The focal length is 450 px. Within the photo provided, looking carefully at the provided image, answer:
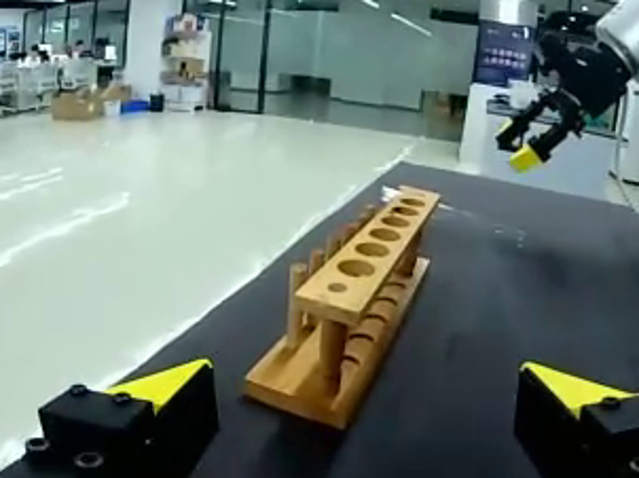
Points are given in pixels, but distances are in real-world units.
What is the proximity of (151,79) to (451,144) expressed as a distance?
445.1 centimetres

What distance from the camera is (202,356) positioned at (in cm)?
30.8

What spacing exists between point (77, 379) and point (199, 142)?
12.099 ft

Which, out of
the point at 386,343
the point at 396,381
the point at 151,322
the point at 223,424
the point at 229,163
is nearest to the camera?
the point at 223,424

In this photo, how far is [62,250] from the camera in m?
2.193

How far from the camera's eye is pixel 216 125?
5.425 metres

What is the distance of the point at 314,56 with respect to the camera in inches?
230.36

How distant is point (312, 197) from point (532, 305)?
2.952 meters

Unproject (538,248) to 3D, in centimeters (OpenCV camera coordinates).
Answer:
(29.6, 1.6, 55.4)

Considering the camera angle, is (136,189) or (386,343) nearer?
(386,343)

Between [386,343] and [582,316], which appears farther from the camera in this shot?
[582,316]

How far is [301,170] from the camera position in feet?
12.656

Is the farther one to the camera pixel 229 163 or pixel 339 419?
pixel 229 163

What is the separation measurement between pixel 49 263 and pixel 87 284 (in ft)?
1.180

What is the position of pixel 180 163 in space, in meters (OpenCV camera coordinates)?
(-1.290, -0.668, 3.938)

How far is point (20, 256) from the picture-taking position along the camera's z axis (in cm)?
206.0

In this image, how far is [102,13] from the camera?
5.900 m

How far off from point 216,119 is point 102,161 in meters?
2.203

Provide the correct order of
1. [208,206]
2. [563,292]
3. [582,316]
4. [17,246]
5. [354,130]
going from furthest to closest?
[354,130] → [208,206] → [17,246] → [563,292] → [582,316]

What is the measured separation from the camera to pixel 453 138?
5.272 metres

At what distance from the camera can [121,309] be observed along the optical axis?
177.0 centimetres

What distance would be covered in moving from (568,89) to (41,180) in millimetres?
3830

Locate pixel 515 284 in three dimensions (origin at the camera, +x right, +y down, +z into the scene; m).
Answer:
(0.209, 0.052, 0.446)
